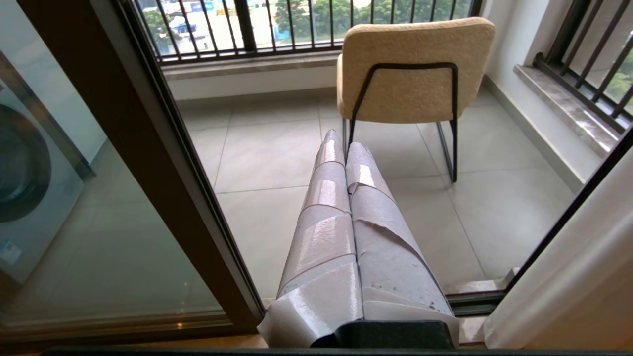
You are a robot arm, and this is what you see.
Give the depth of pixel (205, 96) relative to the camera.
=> 212 centimetres
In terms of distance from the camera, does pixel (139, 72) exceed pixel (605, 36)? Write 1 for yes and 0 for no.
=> 0
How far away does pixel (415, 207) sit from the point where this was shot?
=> 148 centimetres
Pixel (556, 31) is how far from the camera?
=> 165 centimetres
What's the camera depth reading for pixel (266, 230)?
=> 145 centimetres
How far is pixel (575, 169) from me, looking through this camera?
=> 145 centimetres
